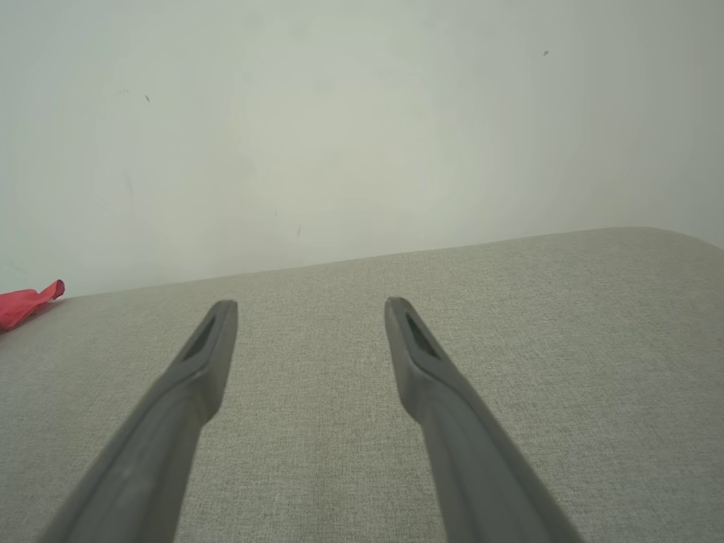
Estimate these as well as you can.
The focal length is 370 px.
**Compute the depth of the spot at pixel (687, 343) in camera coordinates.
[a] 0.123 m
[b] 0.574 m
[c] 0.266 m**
c

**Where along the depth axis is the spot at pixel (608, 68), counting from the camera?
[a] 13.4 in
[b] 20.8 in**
b

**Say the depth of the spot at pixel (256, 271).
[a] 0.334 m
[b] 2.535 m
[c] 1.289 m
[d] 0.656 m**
d

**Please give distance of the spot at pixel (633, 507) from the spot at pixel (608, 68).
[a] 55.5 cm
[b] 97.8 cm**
a

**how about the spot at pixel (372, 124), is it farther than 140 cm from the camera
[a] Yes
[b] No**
b

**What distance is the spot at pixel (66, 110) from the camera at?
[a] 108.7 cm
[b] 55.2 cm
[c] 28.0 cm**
b

